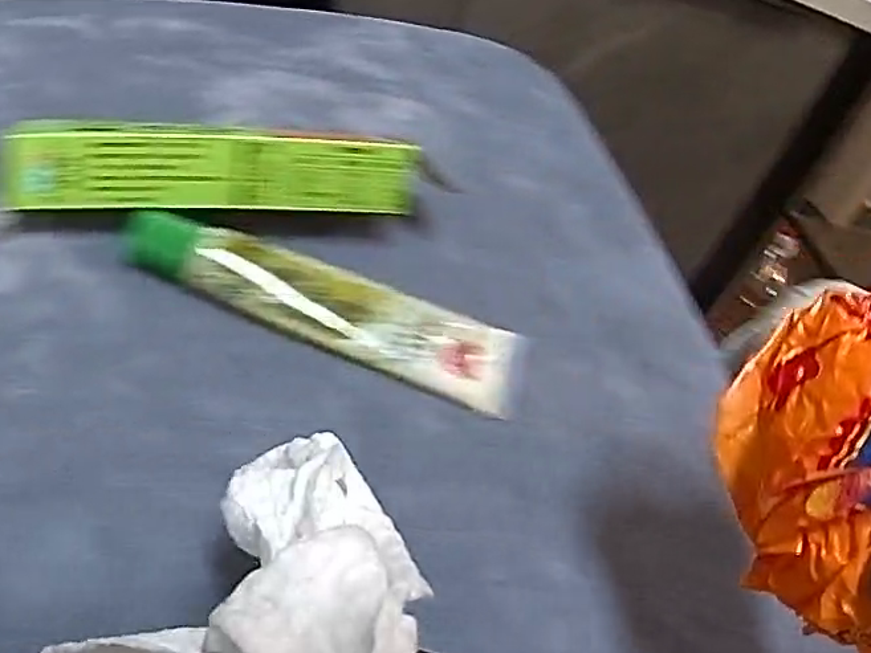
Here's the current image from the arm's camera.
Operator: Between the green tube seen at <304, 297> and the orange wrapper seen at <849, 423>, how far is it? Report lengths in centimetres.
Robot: 17.8
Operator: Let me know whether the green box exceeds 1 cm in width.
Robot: yes
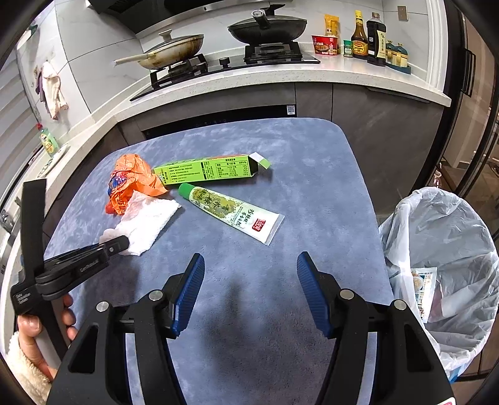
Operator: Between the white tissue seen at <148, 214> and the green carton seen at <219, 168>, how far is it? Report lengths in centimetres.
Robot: 11.3
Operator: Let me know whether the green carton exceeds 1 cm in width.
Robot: yes
